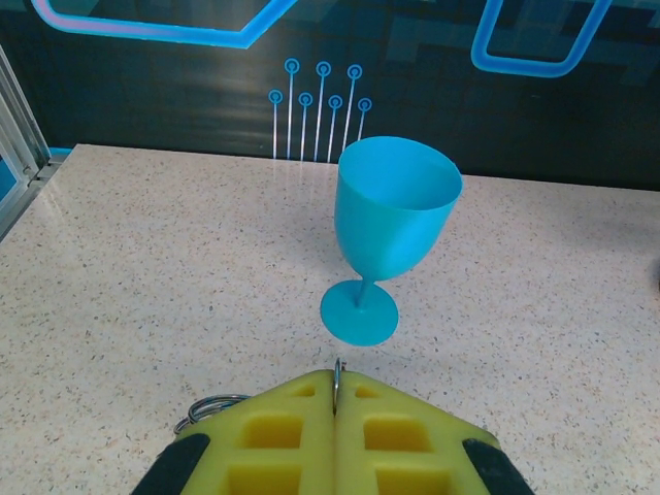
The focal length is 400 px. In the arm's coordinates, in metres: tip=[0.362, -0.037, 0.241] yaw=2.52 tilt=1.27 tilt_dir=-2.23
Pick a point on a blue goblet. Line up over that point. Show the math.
Blue goblet: pixel (397, 222)
Going straight down, the gripper lands: below the picture
Gap right in the picture ≈ 0.045 m
Gap up in the picture ≈ 0.143 m
Picture right, in the arm's axes = (cos(yaw), sin(yaw)) = (cos(2.52), sin(2.52)) = (-0.813, 0.582)
Picture up, in the arm's axes = (-sin(yaw), cos(yaw)) = (-0.582, -0.813)
Move = gap right × picture right + gap up × picture up = 0.045 × (-0.813, 0.582) + 0.143 × (-0.582, -0.813) = (-0.120, -0.090) m
Goal = tip + move = (0.362, -0.037) + (-0.120, -0.090) = (0.242, -0.127) m
Length of the move = √((-0.120)² + (-0.090)²) = 0.150 m
Already lined up (within 0.02 m)? 0.150 ≥ 0.02, so no
